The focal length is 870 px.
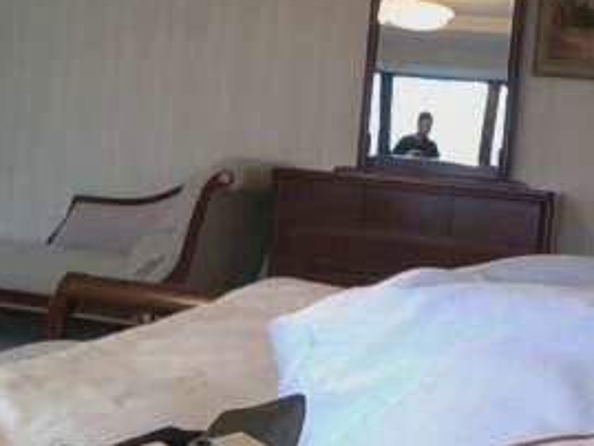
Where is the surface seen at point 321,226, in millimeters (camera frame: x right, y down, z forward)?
(107, 13, 3568)

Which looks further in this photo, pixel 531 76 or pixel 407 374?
pixel 531 76

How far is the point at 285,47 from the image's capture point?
4.061 m

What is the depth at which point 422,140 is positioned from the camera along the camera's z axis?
12.628 ft

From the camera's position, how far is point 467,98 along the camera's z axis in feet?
12.377

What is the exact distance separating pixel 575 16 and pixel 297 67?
1.275 metres

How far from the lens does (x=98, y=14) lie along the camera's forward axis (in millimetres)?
4370

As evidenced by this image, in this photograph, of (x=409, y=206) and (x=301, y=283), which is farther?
(x=409, y=206)

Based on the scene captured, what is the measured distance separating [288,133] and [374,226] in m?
0.801

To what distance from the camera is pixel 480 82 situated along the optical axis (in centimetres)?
374.7

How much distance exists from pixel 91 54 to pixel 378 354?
160.80 inches

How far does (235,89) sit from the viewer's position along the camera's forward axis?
4155 mm

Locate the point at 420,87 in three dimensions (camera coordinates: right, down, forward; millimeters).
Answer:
(551, -604, 3839)

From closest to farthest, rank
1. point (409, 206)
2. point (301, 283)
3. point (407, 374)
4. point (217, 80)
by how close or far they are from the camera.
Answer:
1. point (407, 374)
2. point (301, 283)
3. point (409, 206)
4. point (217, 80)

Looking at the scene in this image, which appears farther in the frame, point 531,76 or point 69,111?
point 69,111

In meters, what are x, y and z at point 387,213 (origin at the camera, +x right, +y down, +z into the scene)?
(0.364, -0.040, 3.466)

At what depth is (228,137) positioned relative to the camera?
4.178 metres

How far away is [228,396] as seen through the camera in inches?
43.06

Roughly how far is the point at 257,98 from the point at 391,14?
739 mm

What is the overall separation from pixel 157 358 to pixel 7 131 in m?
3.544

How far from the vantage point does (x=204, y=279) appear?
3.616m

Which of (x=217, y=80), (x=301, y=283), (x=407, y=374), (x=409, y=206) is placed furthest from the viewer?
(x=217, y=80)

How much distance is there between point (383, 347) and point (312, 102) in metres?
3.551
